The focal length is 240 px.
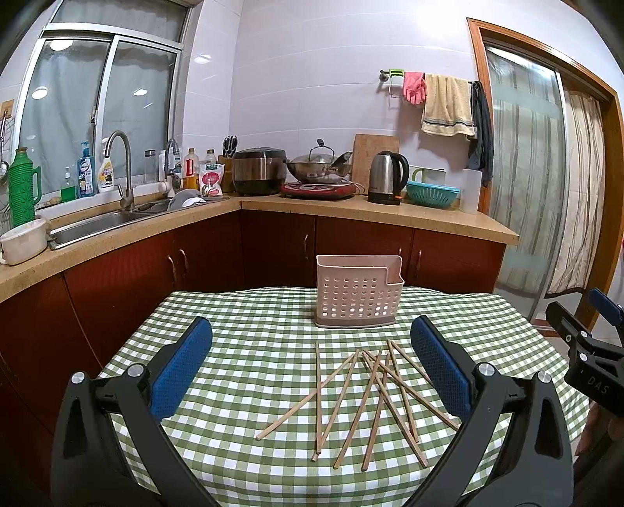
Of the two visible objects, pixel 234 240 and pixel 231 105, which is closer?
pixel 234 240

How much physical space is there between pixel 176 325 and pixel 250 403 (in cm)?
27.4

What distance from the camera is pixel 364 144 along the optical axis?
4.043 ft

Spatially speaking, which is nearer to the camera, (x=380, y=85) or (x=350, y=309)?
(x=350, y=309)

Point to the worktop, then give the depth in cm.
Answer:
(253, 331), 47.3 cm

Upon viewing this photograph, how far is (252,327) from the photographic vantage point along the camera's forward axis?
0.485m

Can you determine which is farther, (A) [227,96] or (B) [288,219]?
(A) [227,96]

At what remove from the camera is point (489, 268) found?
2.308 feet

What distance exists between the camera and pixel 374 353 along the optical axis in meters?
0.420

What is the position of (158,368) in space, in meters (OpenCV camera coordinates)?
(-0.058, 0.044, 0.069)

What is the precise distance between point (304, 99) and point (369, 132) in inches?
18.62

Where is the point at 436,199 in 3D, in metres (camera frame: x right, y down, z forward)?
(0.559, -0.238, 0.970)

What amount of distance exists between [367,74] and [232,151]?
2.997 ft

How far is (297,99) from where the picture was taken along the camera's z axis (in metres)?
1.308

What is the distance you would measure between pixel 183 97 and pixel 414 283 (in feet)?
5.336

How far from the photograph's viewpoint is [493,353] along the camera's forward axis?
0.371 m

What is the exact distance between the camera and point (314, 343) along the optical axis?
0.447m

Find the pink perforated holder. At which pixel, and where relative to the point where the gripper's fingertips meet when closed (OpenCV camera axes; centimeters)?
(357,290), offset (9.0, 4.2, 33.6)

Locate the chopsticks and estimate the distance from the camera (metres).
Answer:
(362, 401), 0.309 metres

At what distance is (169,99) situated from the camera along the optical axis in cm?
114.9
